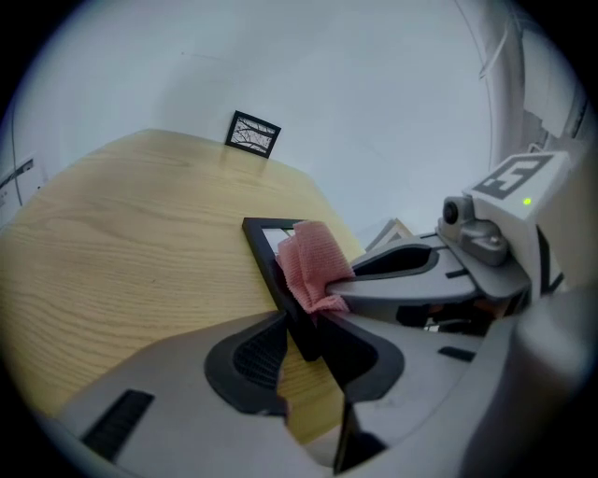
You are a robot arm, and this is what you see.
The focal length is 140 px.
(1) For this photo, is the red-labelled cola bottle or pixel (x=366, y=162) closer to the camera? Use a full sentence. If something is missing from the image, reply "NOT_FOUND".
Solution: NOT_FOUND
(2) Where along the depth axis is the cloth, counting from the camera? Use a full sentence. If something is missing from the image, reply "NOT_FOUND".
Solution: The camera is separated from the cloth by 107 mm.
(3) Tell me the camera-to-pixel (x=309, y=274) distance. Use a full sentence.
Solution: In camera coordinates, pixel (x=309, y=274) has a depth of 109 mm.
